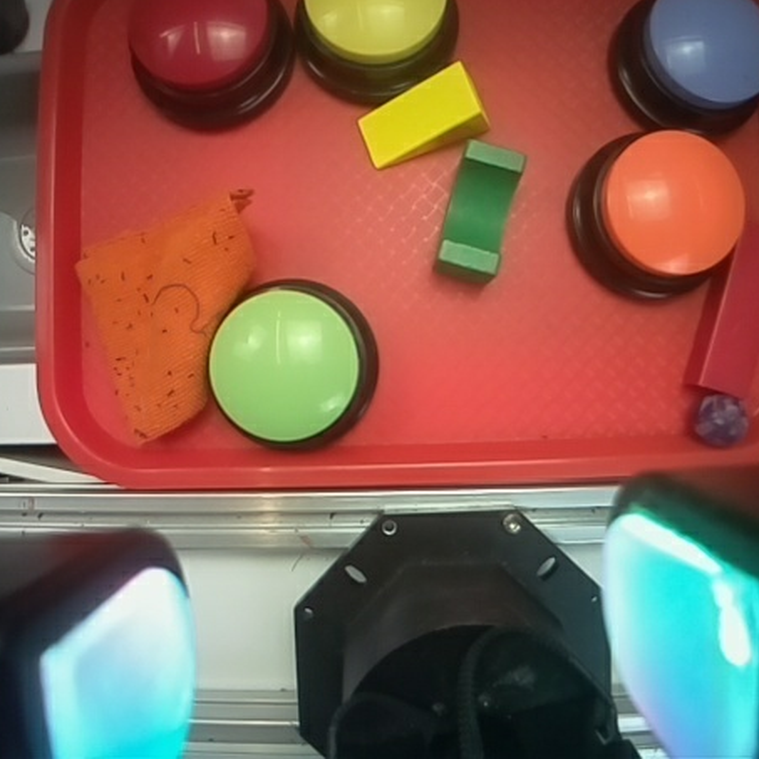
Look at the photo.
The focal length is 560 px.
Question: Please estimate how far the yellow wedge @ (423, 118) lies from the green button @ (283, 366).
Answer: 14.2 cm

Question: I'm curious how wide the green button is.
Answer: 7.8 cm

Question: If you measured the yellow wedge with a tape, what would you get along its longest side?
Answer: 6.1 cm

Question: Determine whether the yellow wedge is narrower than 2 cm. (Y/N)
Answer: N

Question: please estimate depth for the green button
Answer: 25.2 cm

